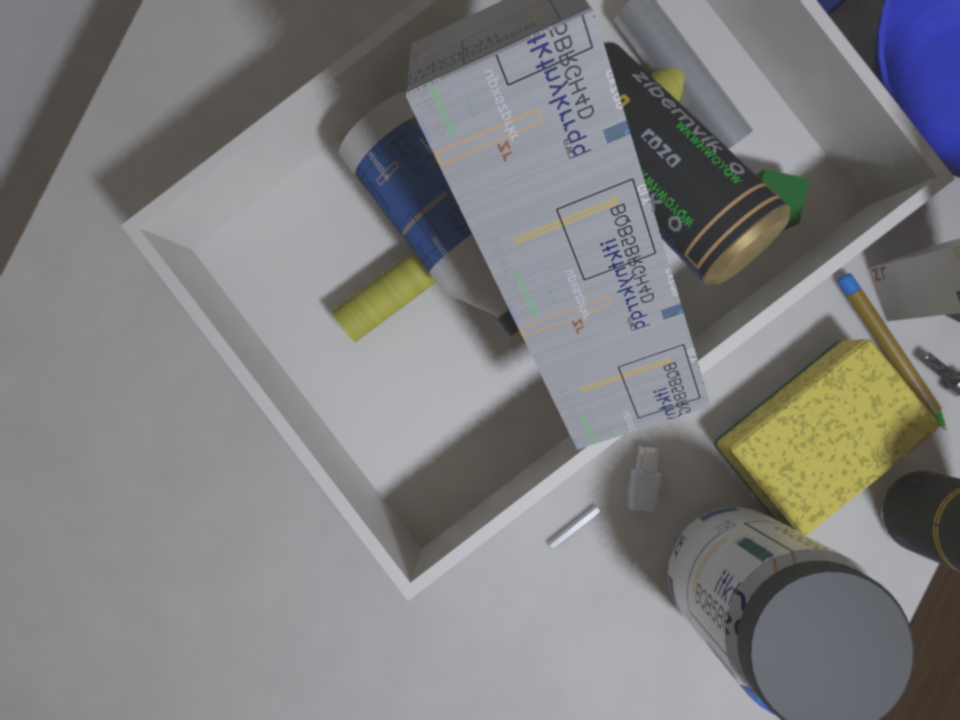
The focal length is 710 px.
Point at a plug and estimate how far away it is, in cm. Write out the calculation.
Pixel: (644, 481)
Edges: (641, 510), (649, 447)
Apparent size = sqrt((649 - 641)^2 + (510 - 447)^2) = 64 px
True size ≈ 4.1 cm
Distance = focal length * true size / apparent size = 710 * 4.1 / 64 = 45.5 cm
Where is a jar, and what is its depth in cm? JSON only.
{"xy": [791, 618], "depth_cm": 32.9}
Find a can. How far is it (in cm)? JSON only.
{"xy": [694, 179], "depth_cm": 33.7}
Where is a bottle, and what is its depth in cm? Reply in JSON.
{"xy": [422, 204], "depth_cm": 38.3}
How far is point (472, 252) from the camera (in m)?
0.38
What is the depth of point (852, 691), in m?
0.33
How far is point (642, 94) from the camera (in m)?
0.35
